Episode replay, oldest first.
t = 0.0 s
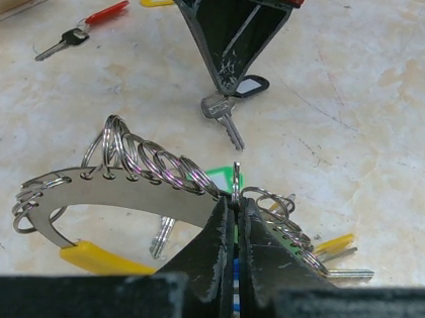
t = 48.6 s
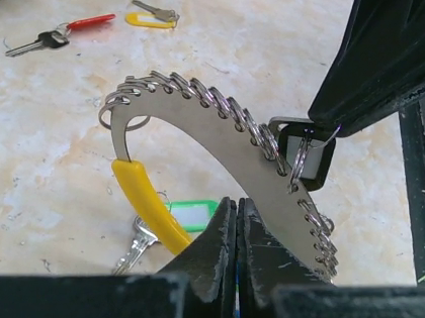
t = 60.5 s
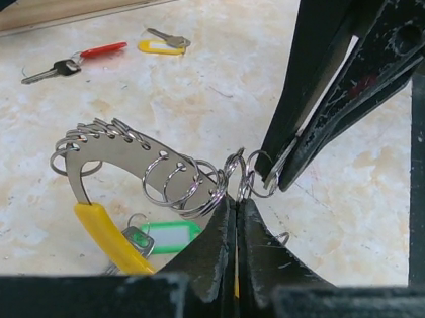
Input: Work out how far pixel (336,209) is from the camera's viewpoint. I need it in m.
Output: 0.303 m
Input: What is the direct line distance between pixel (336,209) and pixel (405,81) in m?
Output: 0.154 m
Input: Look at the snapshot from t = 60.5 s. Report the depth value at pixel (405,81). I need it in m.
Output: 0.168 m
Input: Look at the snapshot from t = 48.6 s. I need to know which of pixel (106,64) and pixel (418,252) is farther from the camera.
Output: pixel (106,64)
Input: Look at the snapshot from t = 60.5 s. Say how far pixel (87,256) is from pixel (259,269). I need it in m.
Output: 0.197 m
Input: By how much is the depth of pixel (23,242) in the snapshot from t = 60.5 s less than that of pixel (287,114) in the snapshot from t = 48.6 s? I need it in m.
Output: 0.100 m
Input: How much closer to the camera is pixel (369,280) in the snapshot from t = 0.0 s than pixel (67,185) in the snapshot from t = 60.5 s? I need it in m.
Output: 0.062 m
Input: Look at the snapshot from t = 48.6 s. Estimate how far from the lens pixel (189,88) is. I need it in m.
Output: 0.149 m
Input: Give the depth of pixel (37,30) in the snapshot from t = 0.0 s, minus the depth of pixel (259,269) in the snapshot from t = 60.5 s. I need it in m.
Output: 0.308 m
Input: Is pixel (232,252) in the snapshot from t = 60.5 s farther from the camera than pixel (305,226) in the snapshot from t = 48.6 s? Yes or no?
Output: no
